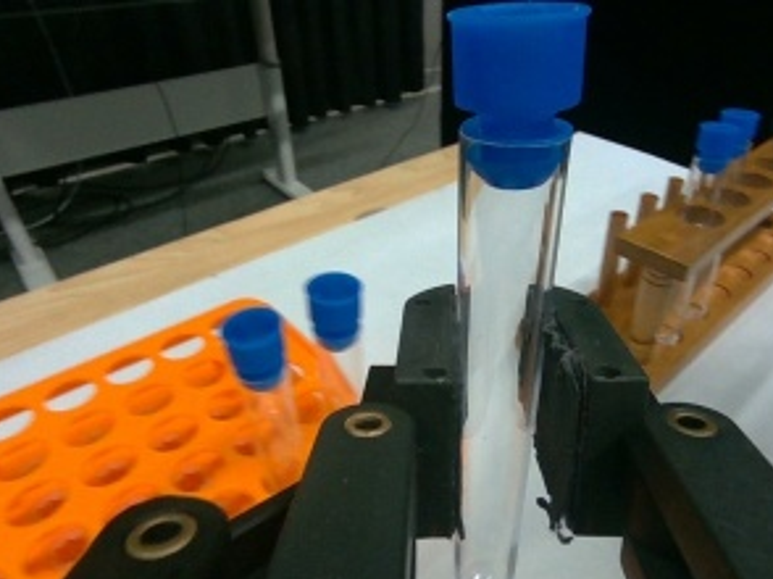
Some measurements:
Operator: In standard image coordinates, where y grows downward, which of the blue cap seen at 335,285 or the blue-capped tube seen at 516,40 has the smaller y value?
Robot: the blue-capped tube
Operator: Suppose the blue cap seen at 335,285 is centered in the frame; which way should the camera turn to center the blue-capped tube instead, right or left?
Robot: right
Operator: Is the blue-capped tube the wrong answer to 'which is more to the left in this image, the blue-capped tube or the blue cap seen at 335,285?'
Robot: yes
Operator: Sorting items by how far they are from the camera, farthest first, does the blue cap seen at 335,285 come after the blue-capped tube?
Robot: no
